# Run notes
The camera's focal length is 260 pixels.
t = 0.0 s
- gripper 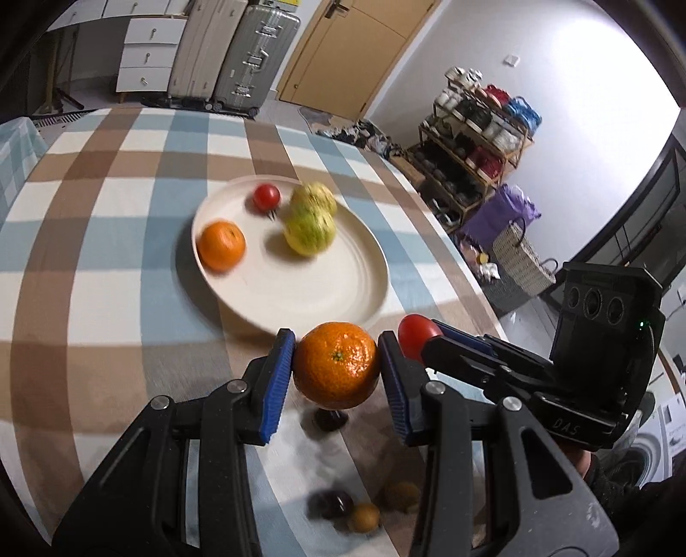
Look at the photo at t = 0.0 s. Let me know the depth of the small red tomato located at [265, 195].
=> Close to 26.5 cm.
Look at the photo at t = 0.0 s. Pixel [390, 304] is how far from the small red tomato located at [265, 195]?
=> Close to 18.1 cm.
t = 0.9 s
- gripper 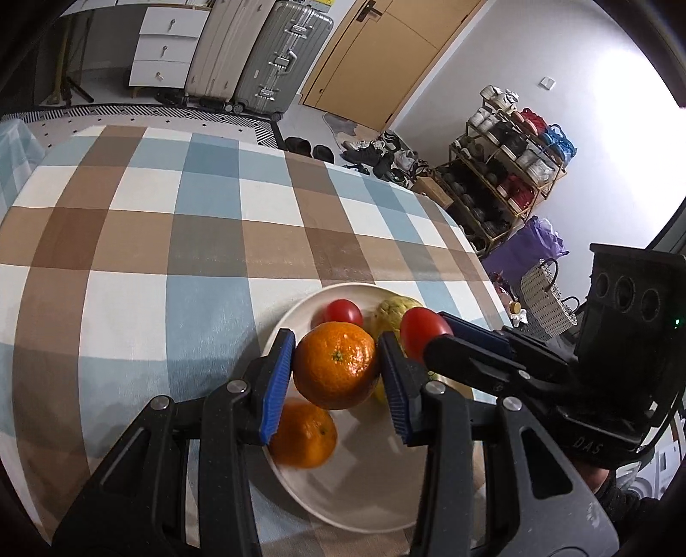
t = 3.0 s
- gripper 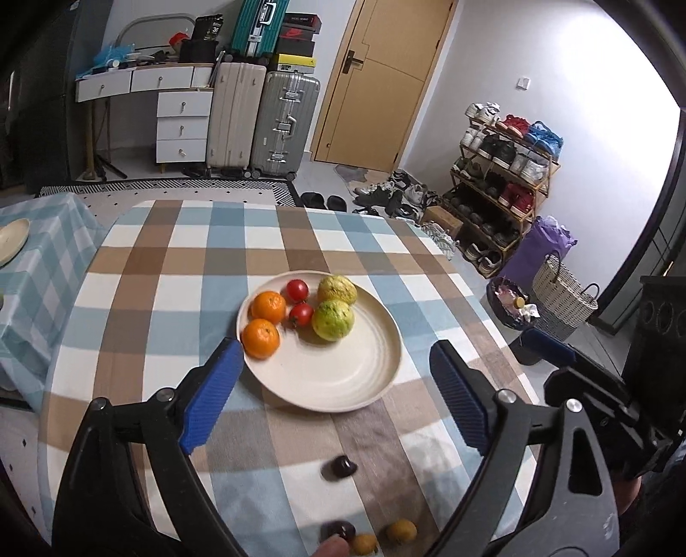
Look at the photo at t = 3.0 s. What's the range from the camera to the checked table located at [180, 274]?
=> 33.0 cm, roughly.
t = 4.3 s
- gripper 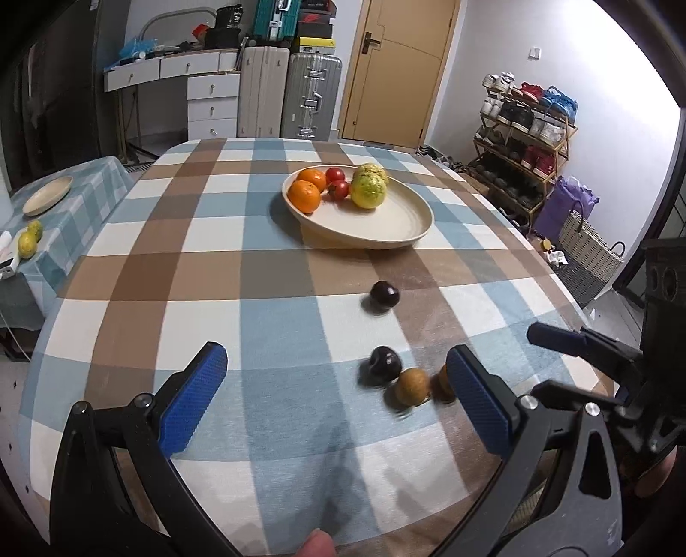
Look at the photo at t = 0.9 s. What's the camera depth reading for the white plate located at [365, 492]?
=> Estimated at 13.4 cm.
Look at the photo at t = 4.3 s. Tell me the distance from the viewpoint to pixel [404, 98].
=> 210.5 cm from the camera.
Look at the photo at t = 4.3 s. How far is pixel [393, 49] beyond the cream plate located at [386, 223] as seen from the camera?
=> Something like 138.0 cm.
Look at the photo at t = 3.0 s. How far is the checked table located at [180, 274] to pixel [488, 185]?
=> My estimate is 174.8 cm.
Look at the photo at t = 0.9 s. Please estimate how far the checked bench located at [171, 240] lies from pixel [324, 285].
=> Just about 14.1 cm.
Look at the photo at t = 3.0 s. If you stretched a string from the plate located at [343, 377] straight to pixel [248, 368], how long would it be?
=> They're about 10.8 cm apart.
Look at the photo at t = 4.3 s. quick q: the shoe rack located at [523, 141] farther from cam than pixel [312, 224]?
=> Yes
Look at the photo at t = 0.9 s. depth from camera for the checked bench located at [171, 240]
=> About 18.3 cm from the camera.
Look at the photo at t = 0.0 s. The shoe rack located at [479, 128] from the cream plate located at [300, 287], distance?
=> They're about 161.3 cm apart.
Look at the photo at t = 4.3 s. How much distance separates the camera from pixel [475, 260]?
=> It's 32.1 cm away.
